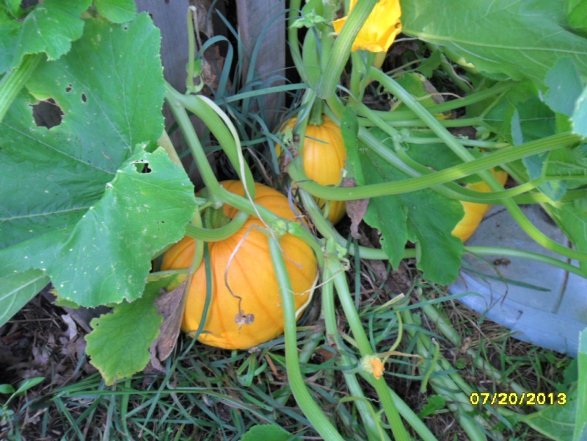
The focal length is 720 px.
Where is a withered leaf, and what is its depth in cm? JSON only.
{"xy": [168, 325], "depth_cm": 109.6}
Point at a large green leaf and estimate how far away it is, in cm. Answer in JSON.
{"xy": [411, 219], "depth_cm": 115.2}
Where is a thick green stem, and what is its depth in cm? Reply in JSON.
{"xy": [218, 231], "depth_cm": 104.9}
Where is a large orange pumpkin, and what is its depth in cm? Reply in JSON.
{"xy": [245, 278], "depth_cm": 111.1}
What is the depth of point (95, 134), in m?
0.925
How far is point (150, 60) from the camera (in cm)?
88.5
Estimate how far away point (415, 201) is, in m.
1.156
